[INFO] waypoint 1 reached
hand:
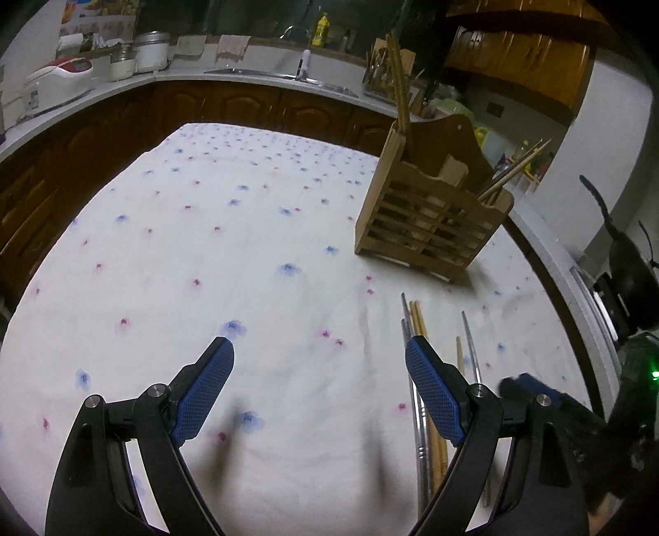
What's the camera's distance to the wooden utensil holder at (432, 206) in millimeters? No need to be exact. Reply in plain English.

The wooden utensil holder at (432, 206) has a depth from the camera of 229 mm.

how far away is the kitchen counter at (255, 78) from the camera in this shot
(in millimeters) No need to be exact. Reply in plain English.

From the lens, the kitchen counter at (255, 78) is about 920 mm away.

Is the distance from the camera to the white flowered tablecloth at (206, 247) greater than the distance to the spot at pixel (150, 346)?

yes

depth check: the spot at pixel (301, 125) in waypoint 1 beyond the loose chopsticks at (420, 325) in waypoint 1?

yes

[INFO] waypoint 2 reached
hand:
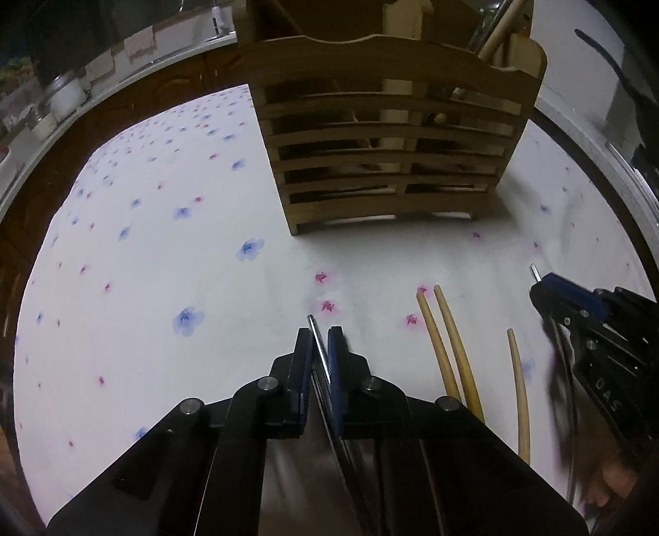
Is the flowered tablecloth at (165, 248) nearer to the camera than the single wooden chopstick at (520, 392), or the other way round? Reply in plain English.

Of the single wooden chopstick at (520, 392) and the flowered tablecloth at (165, 248), nearest the camera position is the single wooden chopstick.

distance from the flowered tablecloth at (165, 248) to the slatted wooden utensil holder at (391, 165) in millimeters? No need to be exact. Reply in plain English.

Going straight from the flowered tablecloth at (165, 248) to the slatted wooden utensil holder at (391, 165) covers 162 mm.

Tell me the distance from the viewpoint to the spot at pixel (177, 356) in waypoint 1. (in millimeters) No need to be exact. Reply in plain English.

Looking through the camera, the spot at pixel (177, 356) in waypoint 1 is about 154 mm away.

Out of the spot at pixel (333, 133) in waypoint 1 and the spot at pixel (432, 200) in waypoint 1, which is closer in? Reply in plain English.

Looking at the spot at pixel (333, 133) in waypoint 1 and the spot at pixel (432, 200) in waypoint 1, the camera sits closer to the spot at pixel (432, 200) in waypoint 1.

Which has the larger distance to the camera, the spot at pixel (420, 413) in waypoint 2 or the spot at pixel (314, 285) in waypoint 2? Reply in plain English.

Of the spot at pixel (420, 413) in waypoint 2 and the spot at pixel (314, 285) in waypoint 2, the camera is farther from the spot at pixel (314, 285) in waypoint 2.

